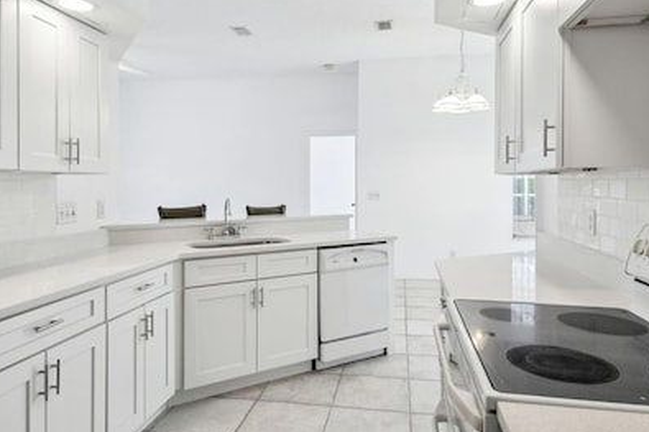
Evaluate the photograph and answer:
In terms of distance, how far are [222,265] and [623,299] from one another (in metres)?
1.96

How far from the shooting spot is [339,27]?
431 centimetres

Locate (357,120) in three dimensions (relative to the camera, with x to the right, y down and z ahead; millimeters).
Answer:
(447, -1304, 6122)

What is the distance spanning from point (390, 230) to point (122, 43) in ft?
12.9

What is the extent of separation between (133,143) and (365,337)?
5221 millimetres

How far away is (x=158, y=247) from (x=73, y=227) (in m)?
0.56

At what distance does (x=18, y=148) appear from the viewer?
78.1 inches

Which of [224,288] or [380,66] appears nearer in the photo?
[224,288]

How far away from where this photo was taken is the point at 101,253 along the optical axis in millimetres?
2684

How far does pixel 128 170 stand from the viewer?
6.93 m

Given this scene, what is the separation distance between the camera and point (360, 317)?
10.7 ft

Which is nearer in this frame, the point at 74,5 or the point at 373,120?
the point at 74,5

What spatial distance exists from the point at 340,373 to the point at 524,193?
4.04 m

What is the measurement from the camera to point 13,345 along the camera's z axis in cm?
153

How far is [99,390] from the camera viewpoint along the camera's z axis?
197 centimetres

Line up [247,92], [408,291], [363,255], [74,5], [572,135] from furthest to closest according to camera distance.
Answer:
[247,92] → [408,291] → [363,255] → [74,5] → [572,135]

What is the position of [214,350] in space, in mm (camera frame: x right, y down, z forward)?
(-637, 772, 2705)

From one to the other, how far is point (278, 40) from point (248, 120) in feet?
6.85

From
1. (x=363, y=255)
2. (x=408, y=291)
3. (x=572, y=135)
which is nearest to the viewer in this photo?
(x=572, y=135)

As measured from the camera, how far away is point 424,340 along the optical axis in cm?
371

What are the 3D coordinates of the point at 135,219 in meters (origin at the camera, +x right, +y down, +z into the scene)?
(-2.90, 0.04, 7.05)

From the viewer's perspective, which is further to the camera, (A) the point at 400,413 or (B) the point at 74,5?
(A) the point at 400,413

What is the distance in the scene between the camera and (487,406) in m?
0.90
